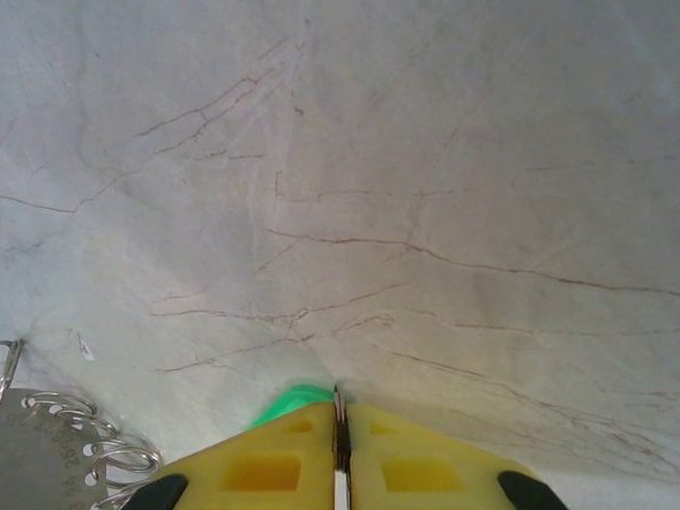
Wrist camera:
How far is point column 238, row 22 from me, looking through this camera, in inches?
roughly 2.7 inches
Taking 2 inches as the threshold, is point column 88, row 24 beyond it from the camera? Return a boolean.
true
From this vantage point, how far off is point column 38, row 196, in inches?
roughly 4.5 inches
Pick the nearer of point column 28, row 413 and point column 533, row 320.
point column 533, row 320
